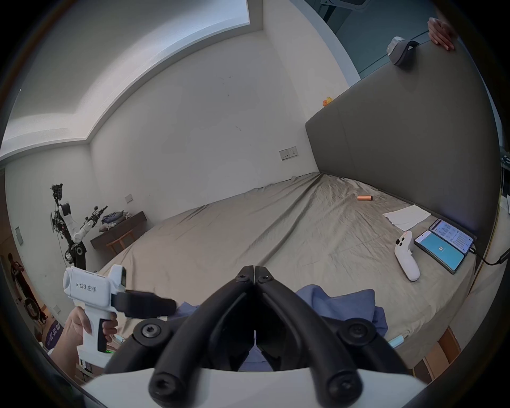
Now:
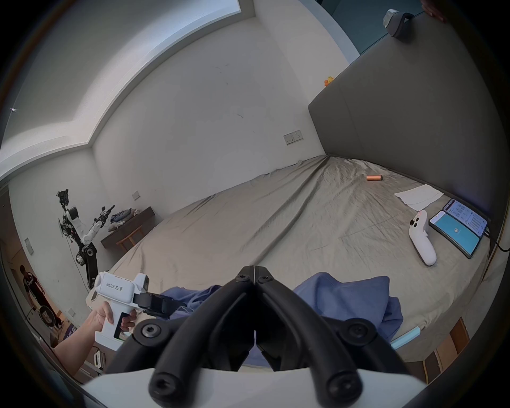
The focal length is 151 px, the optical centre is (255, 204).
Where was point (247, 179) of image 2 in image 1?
[241, 191]
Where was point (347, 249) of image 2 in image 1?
[336, 265]
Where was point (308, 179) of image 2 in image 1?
[301, 196]
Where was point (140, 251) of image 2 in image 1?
[131, 256]
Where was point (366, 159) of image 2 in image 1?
[358, 179]
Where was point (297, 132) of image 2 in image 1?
[292, 149]
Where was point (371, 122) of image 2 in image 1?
[365, 145]
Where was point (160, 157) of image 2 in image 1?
[157, 162]
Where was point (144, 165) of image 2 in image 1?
[140, 169]
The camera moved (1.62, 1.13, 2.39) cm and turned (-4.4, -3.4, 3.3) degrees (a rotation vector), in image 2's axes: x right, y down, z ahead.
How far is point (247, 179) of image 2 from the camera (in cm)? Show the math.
Same point in image 1: (241, 191)
Lens distortion: small
With the camera's turn undone = (241, 191) rotated by (4.4, 3.4, -3.3) degrees = (249, 180)
Disparity in x = 249 - 247 = 2 px, too small to triangulate
Depth by eye ≈ 153.4 cm
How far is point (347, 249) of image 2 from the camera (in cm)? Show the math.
Same point in image 1: (336, 265)
Lens distortion: too large to triangulate
Depth by eye ≈ 29.2 cm
